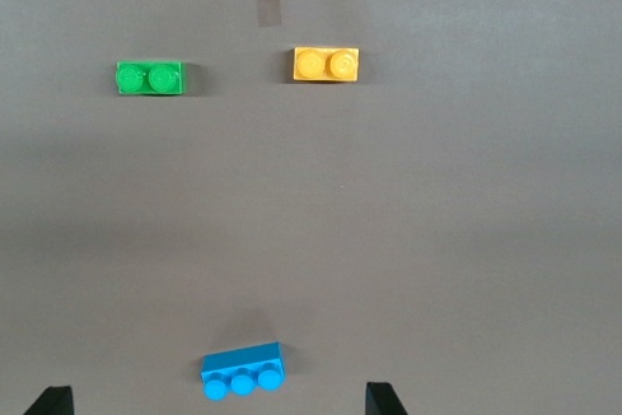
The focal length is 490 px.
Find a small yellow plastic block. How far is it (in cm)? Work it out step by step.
Pixel: (318, 64)
Opposite edges: (294, 64), (358, 64)
Size in the image = 358 - 294 = 64 px
Physical size ≈ 6.1 cm
Distance from the camera = focal length · physical size / size in the image = 490 · 6.1 / 64 = 46.7 cm
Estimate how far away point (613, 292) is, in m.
0.582
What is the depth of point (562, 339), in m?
0.600
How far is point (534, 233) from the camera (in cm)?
56.3
